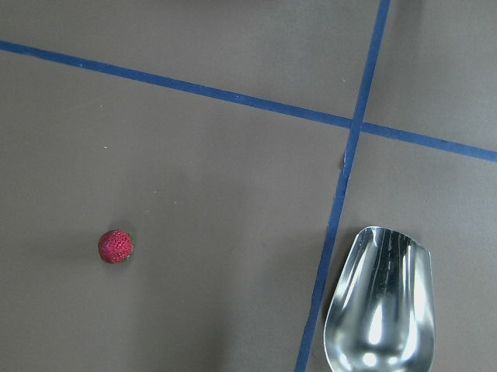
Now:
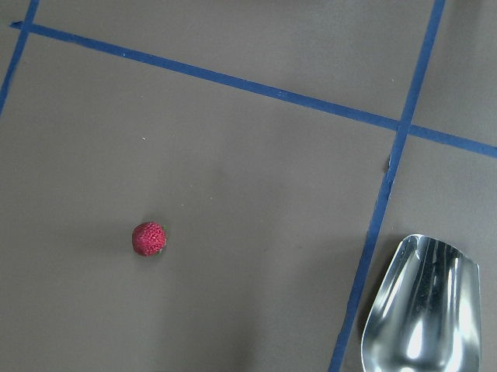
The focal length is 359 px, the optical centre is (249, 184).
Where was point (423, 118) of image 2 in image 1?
[374, 116]
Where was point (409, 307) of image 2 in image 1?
[368, 294]
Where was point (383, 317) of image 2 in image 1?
[344, 306]
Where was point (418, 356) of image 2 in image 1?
[379, 341]
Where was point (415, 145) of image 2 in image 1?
[368, 141]
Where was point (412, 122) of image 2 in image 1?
[364, 120]
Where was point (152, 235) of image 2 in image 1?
[118, 242]
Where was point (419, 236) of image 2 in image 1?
[375, 228]
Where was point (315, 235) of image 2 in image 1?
[278, 233]
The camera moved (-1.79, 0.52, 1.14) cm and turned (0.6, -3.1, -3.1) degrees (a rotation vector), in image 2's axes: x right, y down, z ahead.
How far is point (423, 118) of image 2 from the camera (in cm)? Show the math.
Match in image 1: (374, 116)
Lens distortion: small
Corrected for the turn = (374, 116) rotated by (-0.6, 3.1, 3.1) degrees = (399, 126)
Shift in x = 399 - 423 = -24 px
Pixels from centre = 399 - 249 = 150 px
Depth = (focal length · move right - pixels from centre · move ahead) / shift = (359 · (-1.79) - 150 · 1.14) / (-24) = (-642.61 - 171) / (-24) = -813.61 / (-24) = 33.9 cm
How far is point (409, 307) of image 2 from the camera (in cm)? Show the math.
Match in image 1: (368, 294)
Lens distortion: small
Corrected for the turn = (368, 294) rotated by (-0.6, 3.1, 3.1) degrees = (384, 307)
Shift in x = 384 - 409 = -25 px
Pixels from centre = 384 - 249 = 135 px
Depth = (focal length · move right - pixels from centre · move ahead) / shift = (359 · (-1.79) - 135 · 1.14) / (-25) = (-642.61 - 153.9) / (-25) = -796.51 / (-25) = 31.9 cm
